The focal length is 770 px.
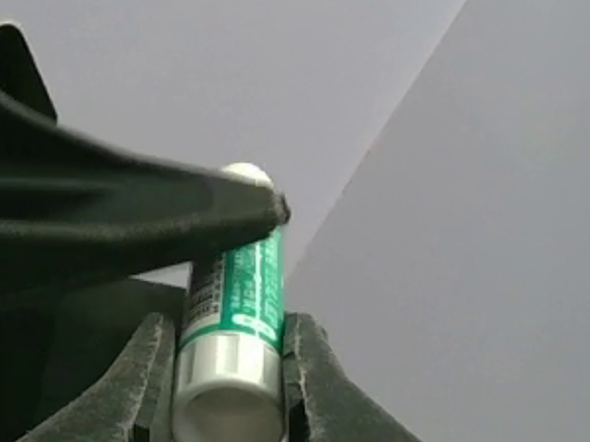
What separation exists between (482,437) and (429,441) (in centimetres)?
5.5

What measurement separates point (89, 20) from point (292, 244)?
36.4 centimetres

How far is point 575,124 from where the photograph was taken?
72.3 centimetres

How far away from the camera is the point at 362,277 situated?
832mm

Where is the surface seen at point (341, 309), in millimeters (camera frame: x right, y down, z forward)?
(49, 96, 839)

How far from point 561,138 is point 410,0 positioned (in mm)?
211

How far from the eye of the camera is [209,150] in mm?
739

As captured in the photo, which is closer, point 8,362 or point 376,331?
point 8,362

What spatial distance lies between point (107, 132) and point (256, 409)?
23.43 inches

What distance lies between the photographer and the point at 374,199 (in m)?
0.848

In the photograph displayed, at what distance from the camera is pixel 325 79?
78.2 centimetres

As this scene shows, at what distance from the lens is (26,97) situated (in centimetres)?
26.3

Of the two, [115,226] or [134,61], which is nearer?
[115,226]

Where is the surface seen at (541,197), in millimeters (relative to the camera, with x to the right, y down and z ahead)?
(230, -22, 727)

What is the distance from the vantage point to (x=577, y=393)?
26.07 inches

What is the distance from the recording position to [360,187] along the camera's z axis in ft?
2.834

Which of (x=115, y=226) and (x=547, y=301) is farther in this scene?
(x=547, y=301)

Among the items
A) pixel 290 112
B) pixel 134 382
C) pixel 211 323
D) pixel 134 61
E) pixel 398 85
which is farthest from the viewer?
pixel 398 85

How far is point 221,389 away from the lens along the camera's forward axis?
10.3 centimetres

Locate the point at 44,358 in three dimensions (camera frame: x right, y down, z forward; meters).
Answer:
(-0.055, 0.030, 0.167)

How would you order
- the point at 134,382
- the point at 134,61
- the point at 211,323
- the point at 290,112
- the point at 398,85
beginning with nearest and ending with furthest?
the point at 134,382 < the point at 211,323 < the point at 134,61 < the point at 290,112 < the point at 398,85

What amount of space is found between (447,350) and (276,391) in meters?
0.672

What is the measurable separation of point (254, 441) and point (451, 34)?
805mm
